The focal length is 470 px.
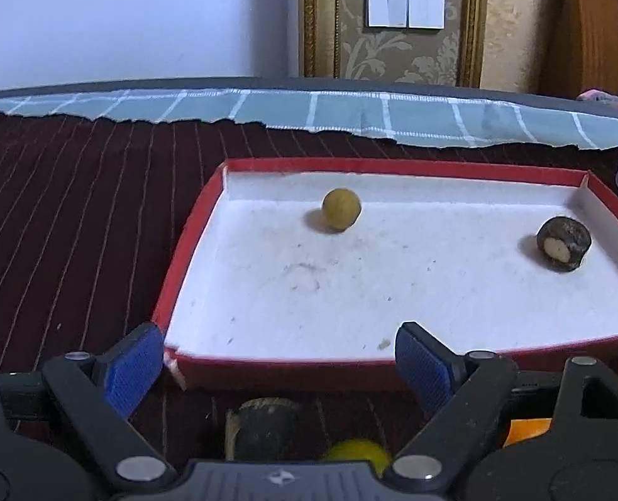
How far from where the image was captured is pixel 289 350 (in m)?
0.243

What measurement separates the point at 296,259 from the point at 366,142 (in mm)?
200

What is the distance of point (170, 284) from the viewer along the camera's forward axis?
0.758 ft

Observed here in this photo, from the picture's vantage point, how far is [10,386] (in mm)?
82

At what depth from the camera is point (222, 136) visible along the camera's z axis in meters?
0.468

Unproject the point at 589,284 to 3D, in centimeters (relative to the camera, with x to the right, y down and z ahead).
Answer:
(19.3, 2.6, 28.3)

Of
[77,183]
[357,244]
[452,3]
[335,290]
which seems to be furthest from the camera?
[452,3]

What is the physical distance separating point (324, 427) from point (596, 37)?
1.126 meters

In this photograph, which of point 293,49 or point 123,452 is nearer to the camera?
point 123,452

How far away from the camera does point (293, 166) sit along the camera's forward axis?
349mm

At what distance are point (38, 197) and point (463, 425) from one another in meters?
0.402

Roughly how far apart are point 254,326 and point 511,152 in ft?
1.100

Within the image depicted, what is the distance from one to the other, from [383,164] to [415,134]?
0.572 feet

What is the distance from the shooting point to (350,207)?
325 millimetres

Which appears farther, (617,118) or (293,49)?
(293,49)

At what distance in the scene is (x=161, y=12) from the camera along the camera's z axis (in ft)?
2.686

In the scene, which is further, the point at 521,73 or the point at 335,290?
the point at 521,73

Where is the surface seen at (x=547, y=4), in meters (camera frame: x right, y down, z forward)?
(0.602, -0.592, 0.941)

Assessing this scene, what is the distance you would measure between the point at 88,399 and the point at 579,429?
8.7 centimetres

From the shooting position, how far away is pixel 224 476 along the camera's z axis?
6.0 centimetres

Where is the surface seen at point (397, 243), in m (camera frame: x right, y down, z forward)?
(0.061, -0.005, 0.321)

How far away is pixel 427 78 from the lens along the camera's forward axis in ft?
3.066

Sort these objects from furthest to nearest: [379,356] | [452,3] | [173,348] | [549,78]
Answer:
[549,78]
[452,3]
[379,356]
[173,348]
